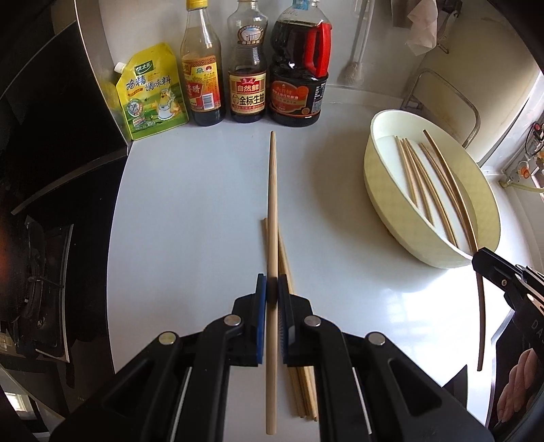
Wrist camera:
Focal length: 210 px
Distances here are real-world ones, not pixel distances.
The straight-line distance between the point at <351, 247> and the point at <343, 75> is 38.4cm.
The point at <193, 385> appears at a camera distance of 4.3cm.
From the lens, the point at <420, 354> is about 18.0cm away.
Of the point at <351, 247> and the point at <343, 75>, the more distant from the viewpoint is the point at <343, 75>.
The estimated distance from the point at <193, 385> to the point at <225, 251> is 19.8cm.
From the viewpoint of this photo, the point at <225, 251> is 23.8cm away.
